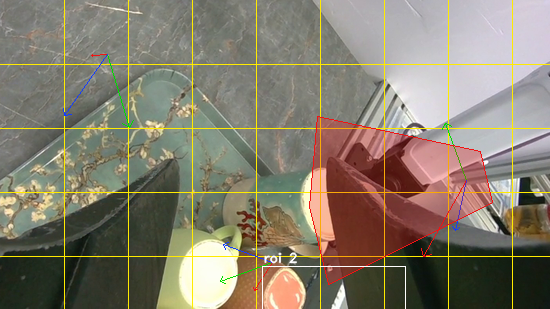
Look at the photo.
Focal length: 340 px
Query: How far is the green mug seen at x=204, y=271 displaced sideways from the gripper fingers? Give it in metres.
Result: 0.04 to the left
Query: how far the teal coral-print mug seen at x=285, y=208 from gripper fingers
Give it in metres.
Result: 0.21
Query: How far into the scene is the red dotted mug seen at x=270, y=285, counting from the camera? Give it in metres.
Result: 0.32
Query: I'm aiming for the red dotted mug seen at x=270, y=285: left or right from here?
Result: right
